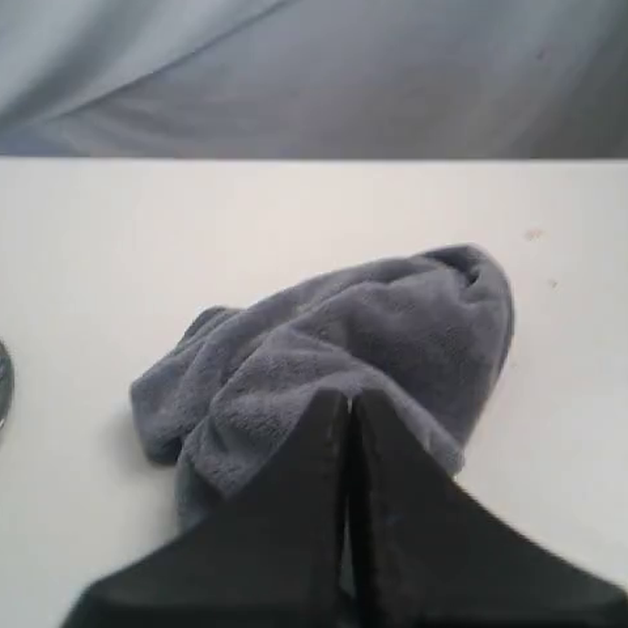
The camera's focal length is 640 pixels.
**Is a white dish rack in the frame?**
Nope.

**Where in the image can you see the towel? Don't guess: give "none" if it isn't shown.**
(355,335)

